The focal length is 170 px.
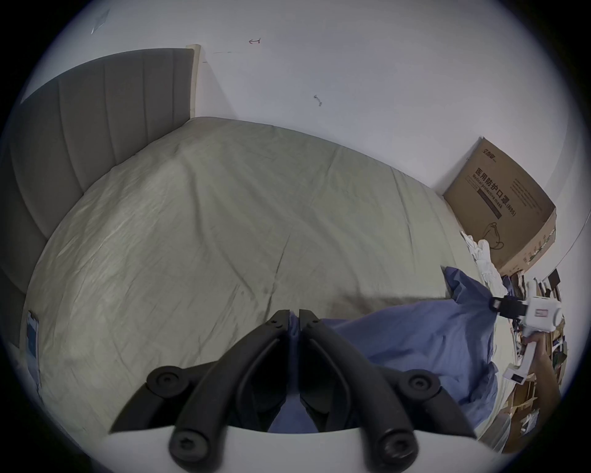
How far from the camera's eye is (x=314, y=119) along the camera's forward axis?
26.66 inches

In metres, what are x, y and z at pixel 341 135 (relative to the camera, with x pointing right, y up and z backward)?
(0.216, 0.478, -0.719)

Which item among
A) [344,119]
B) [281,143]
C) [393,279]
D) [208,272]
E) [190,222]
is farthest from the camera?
[344,119]

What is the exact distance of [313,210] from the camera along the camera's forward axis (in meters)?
0.351

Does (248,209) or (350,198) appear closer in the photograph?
(248,209)

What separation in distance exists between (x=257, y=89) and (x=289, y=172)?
53.6cm

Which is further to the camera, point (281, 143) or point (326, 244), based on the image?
point (281, 143)

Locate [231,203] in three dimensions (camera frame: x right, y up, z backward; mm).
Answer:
(-119, 62, -307)

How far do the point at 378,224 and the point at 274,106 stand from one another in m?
0.684

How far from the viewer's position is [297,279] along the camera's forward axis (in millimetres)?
246

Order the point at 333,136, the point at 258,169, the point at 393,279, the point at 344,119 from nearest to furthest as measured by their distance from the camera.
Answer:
the point at 393,279
the point at 258,169
the point at 344,119
the point at 333,136

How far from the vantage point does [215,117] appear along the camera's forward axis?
656 millimetres

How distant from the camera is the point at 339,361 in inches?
2.29

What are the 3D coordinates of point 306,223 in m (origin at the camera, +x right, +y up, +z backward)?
(0.020, 0.026, -0.324)

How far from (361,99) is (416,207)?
0.518 metres

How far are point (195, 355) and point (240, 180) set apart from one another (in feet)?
1.089

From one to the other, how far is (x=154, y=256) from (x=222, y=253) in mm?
109

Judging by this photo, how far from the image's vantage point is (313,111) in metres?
0.648

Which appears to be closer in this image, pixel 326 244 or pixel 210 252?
pixel 210 252

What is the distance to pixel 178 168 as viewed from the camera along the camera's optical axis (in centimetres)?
34.0

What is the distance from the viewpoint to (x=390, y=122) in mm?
624

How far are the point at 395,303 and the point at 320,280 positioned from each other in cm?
14.4

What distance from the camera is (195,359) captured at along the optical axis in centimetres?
14.4
